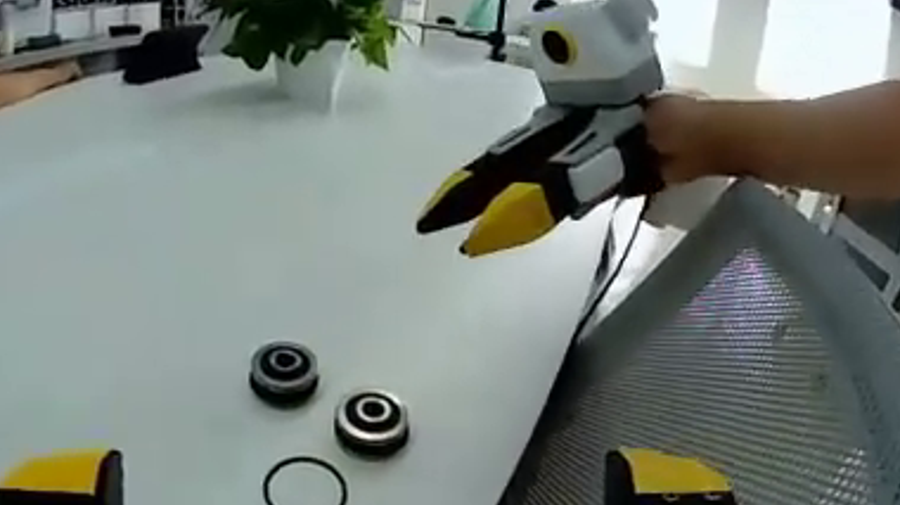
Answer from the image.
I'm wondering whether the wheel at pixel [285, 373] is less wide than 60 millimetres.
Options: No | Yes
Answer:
Yes
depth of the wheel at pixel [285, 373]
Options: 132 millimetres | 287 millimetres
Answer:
287 millimetres
